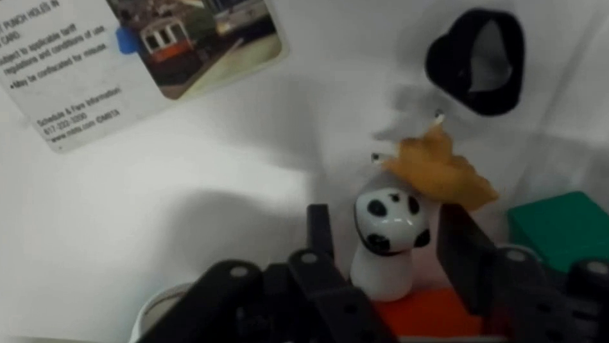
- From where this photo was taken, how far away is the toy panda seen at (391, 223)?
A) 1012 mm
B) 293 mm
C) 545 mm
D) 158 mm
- D
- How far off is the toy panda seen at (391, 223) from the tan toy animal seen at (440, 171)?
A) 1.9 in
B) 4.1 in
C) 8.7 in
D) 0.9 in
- D
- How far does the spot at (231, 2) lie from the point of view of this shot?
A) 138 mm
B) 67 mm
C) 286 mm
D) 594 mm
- A
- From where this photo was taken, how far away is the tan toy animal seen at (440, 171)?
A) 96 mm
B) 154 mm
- B
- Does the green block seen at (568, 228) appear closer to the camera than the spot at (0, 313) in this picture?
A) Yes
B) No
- A
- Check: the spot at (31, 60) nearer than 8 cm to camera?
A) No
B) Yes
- A
